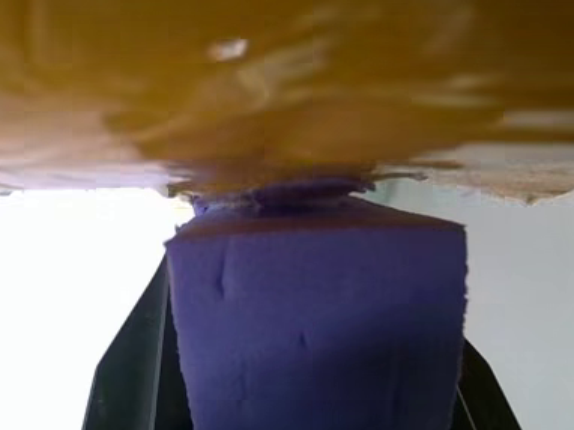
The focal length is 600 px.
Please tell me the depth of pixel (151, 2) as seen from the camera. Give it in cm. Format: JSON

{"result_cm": 3.9}

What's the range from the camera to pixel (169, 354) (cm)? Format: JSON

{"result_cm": 7.0}

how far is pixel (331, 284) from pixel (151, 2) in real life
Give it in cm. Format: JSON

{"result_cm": 3.2}

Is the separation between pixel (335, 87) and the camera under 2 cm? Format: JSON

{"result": false}

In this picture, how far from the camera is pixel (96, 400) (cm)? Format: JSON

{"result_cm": 6.7}

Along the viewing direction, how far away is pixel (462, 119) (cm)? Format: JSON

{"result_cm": 5.3}

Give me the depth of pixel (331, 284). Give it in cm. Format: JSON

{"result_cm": 5.9}

